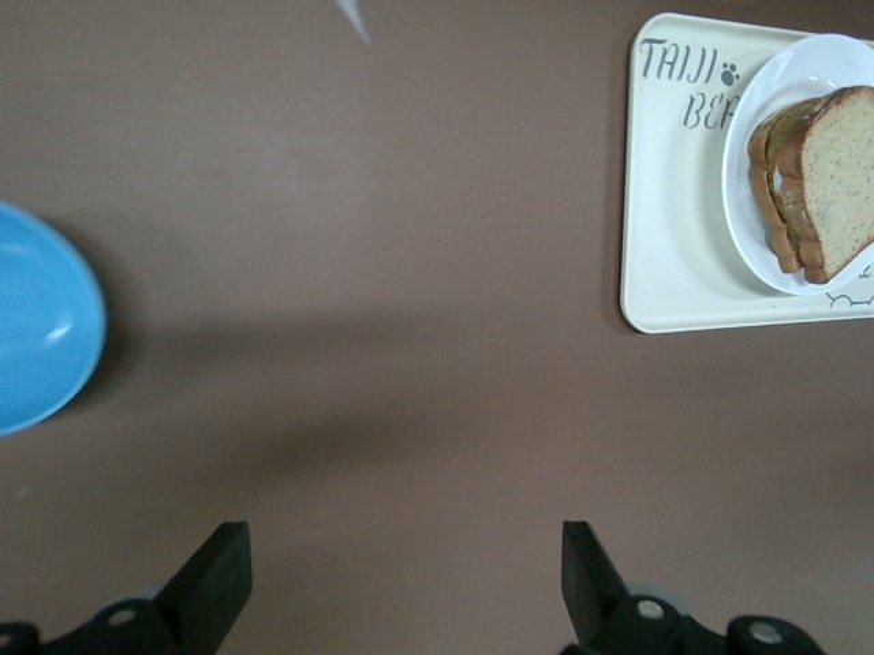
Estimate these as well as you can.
Seen from the hand camera, aiming at the blue bowl at (52, 313) calls for a shift up.
In this image, the blue bowl at (52, 313) sits on the gripper's left.
The scene depth at the blue bowl at (52, 313) is 33 centimeters.
